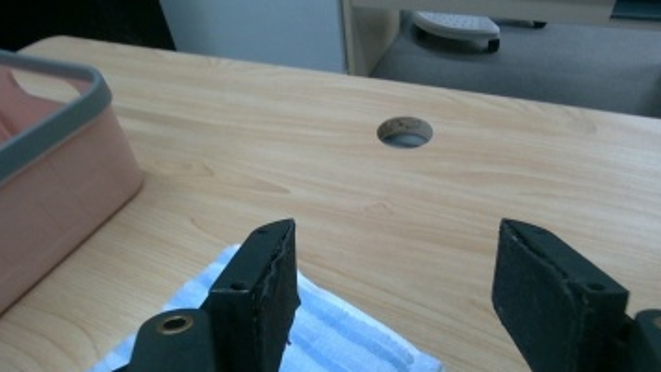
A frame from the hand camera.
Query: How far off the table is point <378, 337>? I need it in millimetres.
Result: It's 23 millimetres up.
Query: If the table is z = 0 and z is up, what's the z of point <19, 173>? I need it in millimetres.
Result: It's 72 millimetres up.
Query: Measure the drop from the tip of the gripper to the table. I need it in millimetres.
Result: The tips are 123 millimetres up.
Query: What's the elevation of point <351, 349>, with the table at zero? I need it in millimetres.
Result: It's 19 millimetres up.
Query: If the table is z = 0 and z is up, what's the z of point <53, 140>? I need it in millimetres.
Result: Its height is 78 millimetres.
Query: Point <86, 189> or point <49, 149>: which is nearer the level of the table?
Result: Point <86, 189> is lower.
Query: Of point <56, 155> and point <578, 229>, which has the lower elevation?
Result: It's point <578, 229>.
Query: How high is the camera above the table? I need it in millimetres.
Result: The camera is at 209 millimetres.
